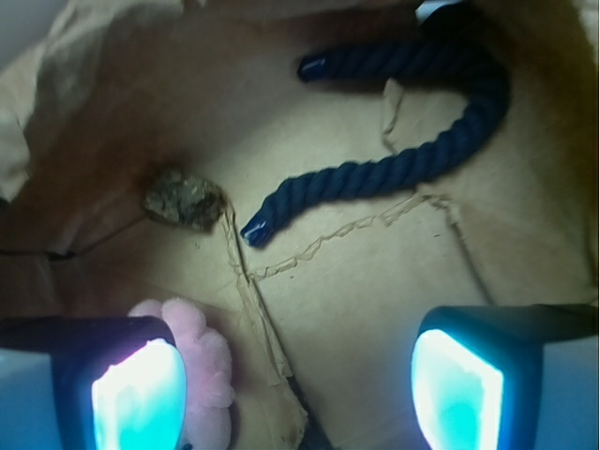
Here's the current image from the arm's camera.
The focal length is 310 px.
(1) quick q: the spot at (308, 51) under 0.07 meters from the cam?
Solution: No.
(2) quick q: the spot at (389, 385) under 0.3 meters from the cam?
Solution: Yes.
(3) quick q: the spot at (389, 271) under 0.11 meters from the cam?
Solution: No.
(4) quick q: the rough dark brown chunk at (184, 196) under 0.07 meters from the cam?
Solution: No.
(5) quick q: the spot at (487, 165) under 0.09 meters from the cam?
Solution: No.
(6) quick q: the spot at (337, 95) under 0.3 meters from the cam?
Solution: Yes.
